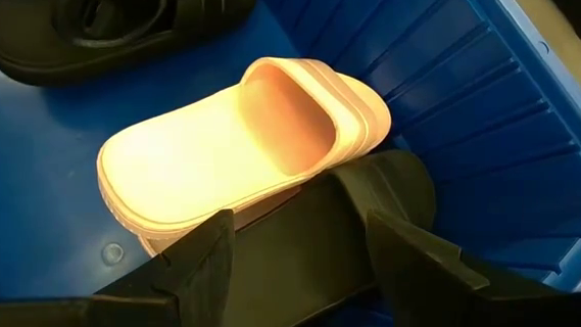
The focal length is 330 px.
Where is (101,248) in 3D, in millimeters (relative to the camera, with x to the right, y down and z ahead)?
(-168, 76, 288)

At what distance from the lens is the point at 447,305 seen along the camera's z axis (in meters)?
0.068

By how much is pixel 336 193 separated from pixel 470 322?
0.196m

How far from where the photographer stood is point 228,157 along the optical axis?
0.223 metres

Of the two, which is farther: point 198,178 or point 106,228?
point 106,228

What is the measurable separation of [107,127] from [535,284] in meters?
0.344

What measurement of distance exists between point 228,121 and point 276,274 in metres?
0.114

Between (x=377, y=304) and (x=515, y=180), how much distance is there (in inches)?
5.50

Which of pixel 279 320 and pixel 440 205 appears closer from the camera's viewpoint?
pixel 279 320

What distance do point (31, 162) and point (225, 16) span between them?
22.8 cm

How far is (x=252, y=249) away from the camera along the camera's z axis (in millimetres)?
237

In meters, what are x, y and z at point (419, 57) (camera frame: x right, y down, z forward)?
(0.105, -0.087, 0.277)

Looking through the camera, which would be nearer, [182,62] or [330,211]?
[330,211]

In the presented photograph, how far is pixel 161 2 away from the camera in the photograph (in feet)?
0.908

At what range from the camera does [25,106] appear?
301 mm

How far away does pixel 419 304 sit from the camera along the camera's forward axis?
7.9cm

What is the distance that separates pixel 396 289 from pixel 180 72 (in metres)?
0.331

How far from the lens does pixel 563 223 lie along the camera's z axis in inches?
8.74

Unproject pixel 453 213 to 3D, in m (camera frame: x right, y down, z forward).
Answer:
(0.144, 0.044, 0.298)

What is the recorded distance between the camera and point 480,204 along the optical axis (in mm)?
280

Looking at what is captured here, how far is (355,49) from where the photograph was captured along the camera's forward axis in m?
0.330
